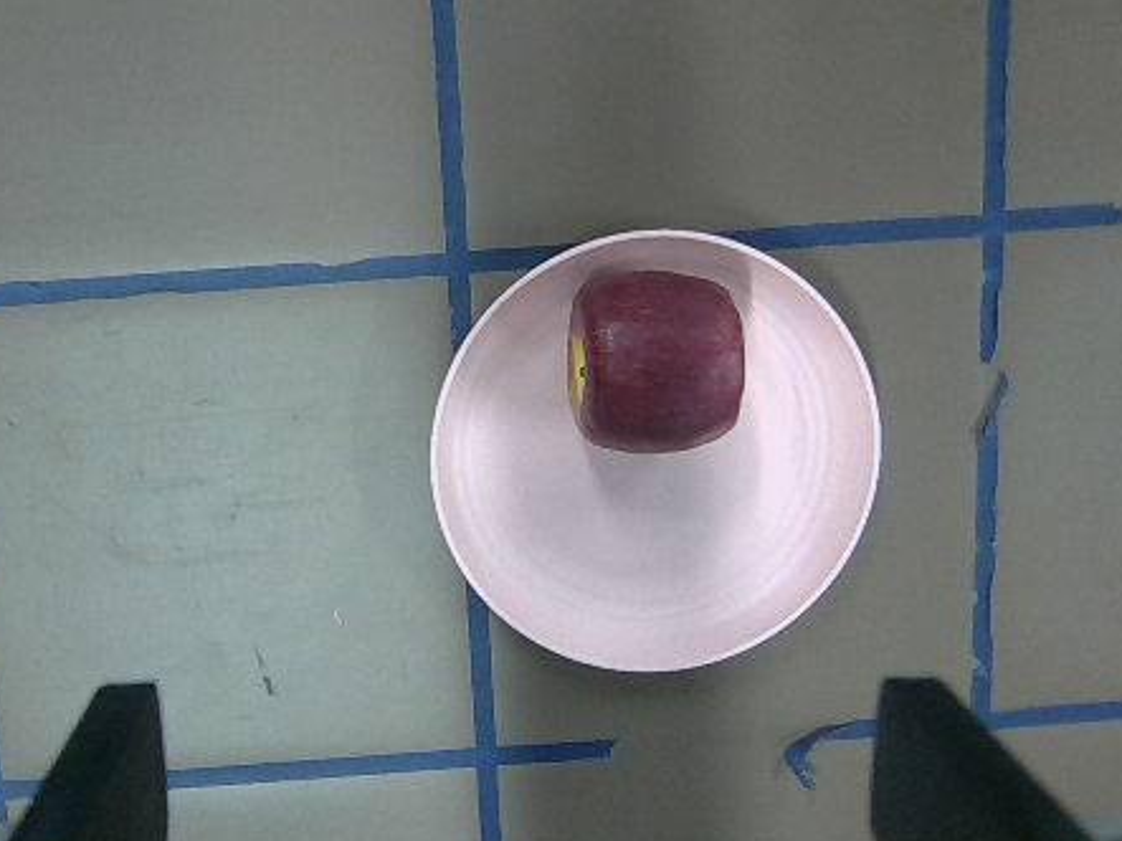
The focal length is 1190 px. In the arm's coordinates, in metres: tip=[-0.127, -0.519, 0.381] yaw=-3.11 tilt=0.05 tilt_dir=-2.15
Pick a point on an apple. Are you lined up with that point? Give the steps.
Apple: pixel (654, 335)
Where the gripper would land: (452, 377)
Gap right in the image: about 0.078 m
Gap up in the image: about 0.021 m
Image right, in the arm's axes = (cos(yaw), sin(yaw)) = (cos(-3.11), sin(-3.11)) = (-1.000, -0.032)
Image up, in the arm's axes = (-sin(yaw), cos(yaw)) = (0.032, -1.000)
Move = gap right * image right + gap up * image up = 0.078 * (-1.000, -0.032) + 0.021 * (0.032, -1.000) = (-0.077, -0.023) m
Target = tip + move = (-0.127, -0.519) + (-0.077, -0.023) = (-0.204, -0.542) m
Distance to move = sqrt((-0.077)^2 + (-0.023)^2) = 0.080 m
Lined up (within 0.02 m)? 0.080 >= 0.02, so no
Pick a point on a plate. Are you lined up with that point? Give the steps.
Plate: pixel (631, 563)
Where the gripper would land: (452, 377)
Gap right in the image: about 0.082 m
Gap up in the image: about -0.093 m
Image right, in the arm's axes = (cos(yaw), sin(yaw)) = (cos(-3.11), sin(-3.11)) = (-1.000, -0.032)
Image up, in the arm's axes = (-sin(yaw), cos(yaw)) = (0.032, -1.000)
Move = gap right * image right + gap up * image up = 0.082 * (-1.000, -0.032) + (-0.093) * (0.032, -1.000) = (-0.085, 0.090) m
Target = tip + move = (-0.127, -0.519) + (-0.085, 0.090) = (-0.212, -0.429) m
Distance to move = sqrt((-0.085)^2 + 0.090^2) = 0.124 m
Lined up (within 0.02 m)? 0.124 >= 0.02, so no
